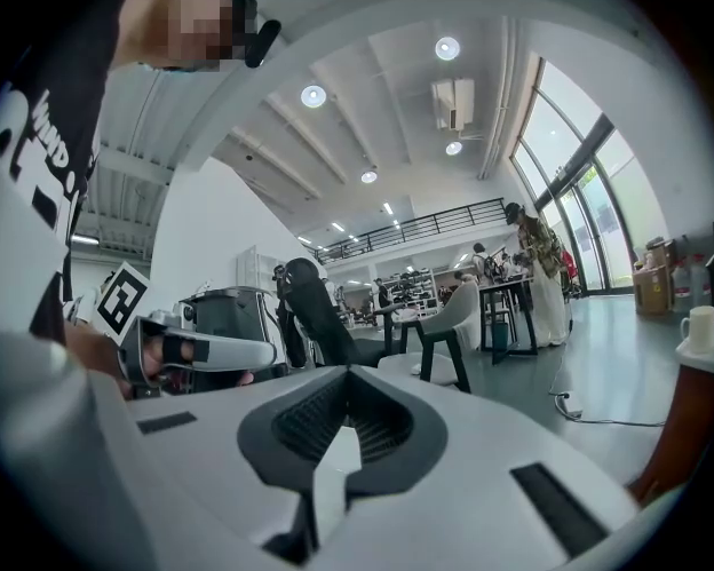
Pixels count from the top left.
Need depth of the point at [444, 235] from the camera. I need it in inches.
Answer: 200.4 in
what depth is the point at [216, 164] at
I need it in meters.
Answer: 2.078 m
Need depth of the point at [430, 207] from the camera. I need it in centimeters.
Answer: 536.8 cm
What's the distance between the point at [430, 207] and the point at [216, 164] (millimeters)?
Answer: 5968 mm
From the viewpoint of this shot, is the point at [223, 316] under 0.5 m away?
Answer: no
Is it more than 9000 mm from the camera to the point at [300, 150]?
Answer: no
